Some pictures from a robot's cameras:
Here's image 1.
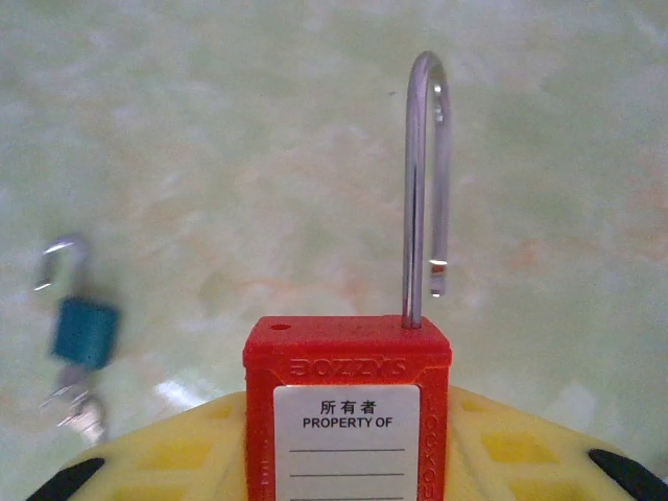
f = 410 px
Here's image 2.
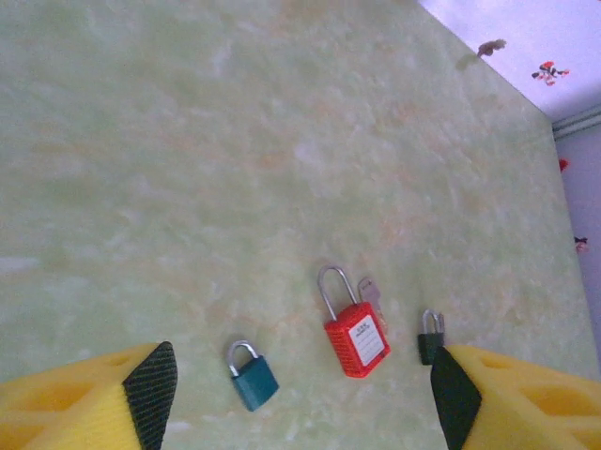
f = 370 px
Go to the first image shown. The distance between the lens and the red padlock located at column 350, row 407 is seventy-two millimetres.
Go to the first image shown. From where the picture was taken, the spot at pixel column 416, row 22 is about one hundred fifty-four millimetres away.
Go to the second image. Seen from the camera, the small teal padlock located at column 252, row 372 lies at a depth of two hundred thirty-two millimetres.
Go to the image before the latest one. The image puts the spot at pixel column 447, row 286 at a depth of one hundred fifty-three millimetres.
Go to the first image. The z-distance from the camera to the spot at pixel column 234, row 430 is seventy-two millimetres.
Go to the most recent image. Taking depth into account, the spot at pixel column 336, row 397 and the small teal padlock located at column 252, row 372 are eighty-four millimetres apart.
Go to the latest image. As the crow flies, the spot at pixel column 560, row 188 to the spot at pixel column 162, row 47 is seven hundred forty millimetres.
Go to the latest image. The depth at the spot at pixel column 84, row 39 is two hundred twenty-eight millimetres.
